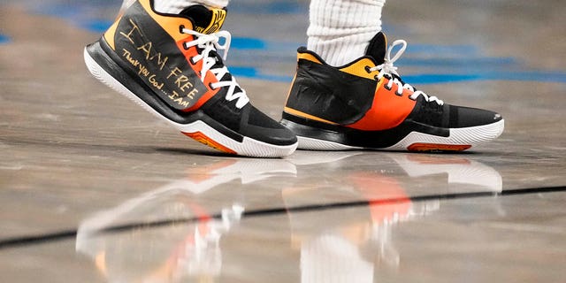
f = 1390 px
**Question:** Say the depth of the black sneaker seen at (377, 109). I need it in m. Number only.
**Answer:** 1.994

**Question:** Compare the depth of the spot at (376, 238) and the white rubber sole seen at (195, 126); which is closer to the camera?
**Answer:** spot at (376, 238)

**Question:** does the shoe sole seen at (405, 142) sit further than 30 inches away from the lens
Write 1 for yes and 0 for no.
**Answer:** 1

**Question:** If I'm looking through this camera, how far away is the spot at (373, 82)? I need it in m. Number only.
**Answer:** 1.983

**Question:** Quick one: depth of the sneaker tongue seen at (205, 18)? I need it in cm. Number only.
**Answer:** 183.7

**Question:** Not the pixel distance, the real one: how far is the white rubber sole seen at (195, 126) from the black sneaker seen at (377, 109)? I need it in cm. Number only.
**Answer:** 30.0

